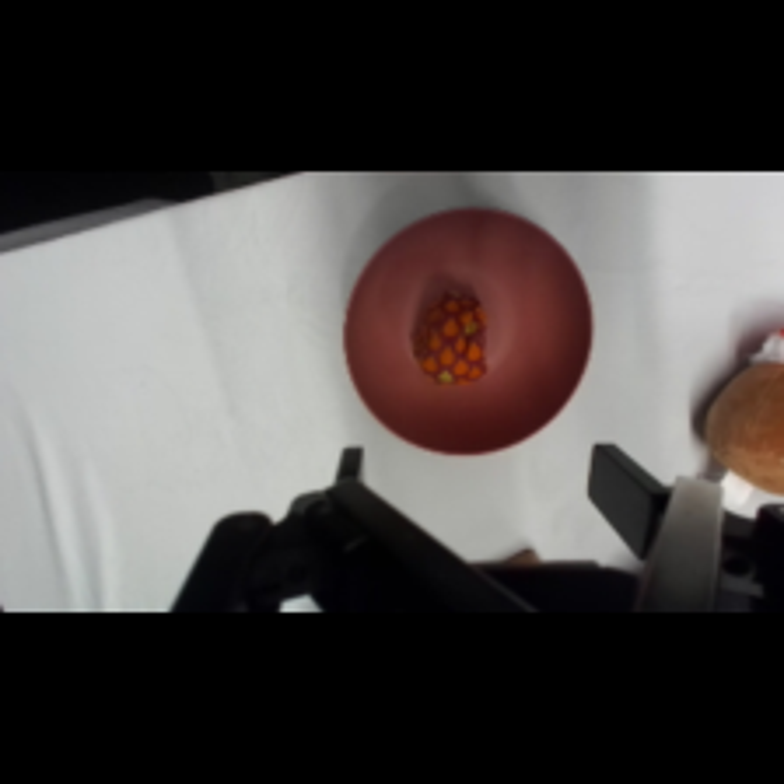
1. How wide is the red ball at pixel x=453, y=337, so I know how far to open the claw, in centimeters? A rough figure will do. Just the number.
5
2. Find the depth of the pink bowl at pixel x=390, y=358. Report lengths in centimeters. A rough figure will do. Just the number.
35
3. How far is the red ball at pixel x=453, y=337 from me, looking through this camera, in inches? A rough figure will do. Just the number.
12
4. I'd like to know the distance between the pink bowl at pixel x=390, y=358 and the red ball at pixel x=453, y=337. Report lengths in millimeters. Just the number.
66
